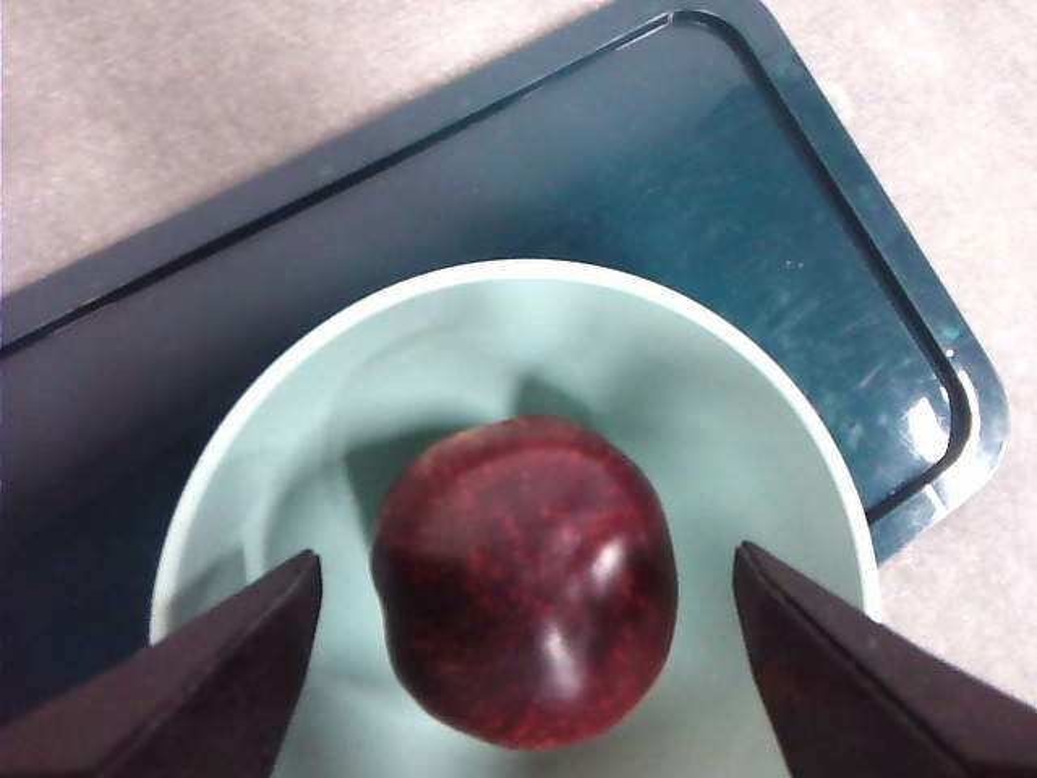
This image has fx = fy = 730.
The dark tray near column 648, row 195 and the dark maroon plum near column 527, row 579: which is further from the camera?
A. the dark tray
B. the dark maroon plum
A.

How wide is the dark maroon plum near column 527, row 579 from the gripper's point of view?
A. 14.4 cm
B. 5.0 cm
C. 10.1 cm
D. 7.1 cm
B.

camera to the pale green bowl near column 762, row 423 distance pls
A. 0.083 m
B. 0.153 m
B.

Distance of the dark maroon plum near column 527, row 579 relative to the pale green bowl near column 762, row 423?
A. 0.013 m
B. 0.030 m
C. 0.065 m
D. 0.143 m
C.

